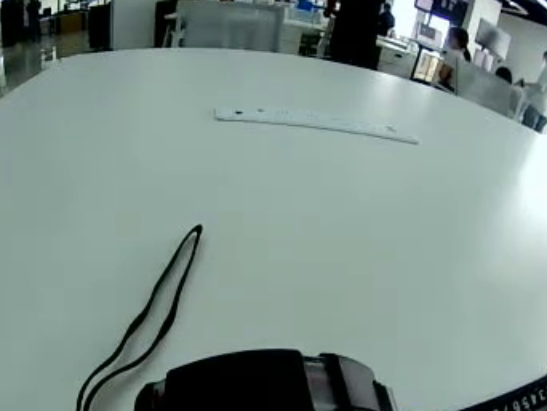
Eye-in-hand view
Work out how far the black tape measure case at pixel (264, 397) is from the camera's viewpoint.
A) 4 cm B) 7 cm C) 11 cm D) 17 cm

B

The black tape measure case at pixel (264, 397) from the spot at (483, 253), distance?
A) 5 cm B) 9 cm C) 28 cm D) 16 cm

C

How much more distant than the spot at (384, 311) is the spot at (120, 72)?
A) 86 cm B) 19 cm C) 40 cm

C

How far back from the lens is the spot at (403, 402)?
A) 8 cm B) 25 cm C) 45 cm D) 14 cm

D

What's the distance between the spot at (435, 264) and the spot at (403, 402)?
A) 9 cm B) 19 cm C) 6 cm D) 13 cm

D

What distance separates the spot at (48, 267) from the camera?
A) 18 cm B) 34 cm

A

What distance is the spot at (435, 264) from the camera at?
A) 24 cm B) 45 cm C) 83 cm

A

Is the camera more than 20 cm away from the spot at (119, 199)?
A) No B) Yes

B

